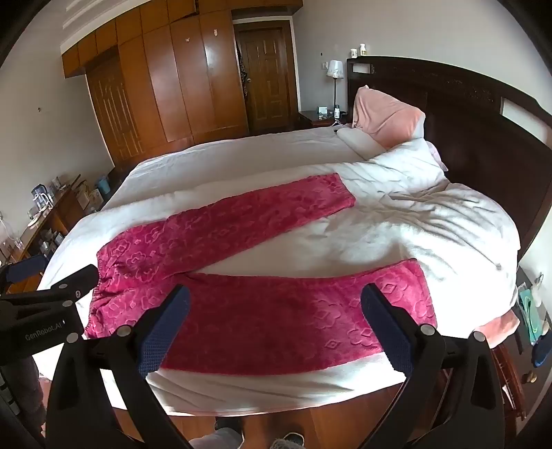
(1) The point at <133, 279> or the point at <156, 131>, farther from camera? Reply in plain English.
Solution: That's the point at <156, 131>.
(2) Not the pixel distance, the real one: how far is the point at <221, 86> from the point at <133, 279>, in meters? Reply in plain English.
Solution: That's roughly 2.646 m.
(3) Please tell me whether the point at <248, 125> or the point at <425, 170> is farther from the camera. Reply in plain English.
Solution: Probably the point at <248, 125>.
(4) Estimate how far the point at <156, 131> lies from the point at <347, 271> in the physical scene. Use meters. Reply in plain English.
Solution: It's about 3.080 m.
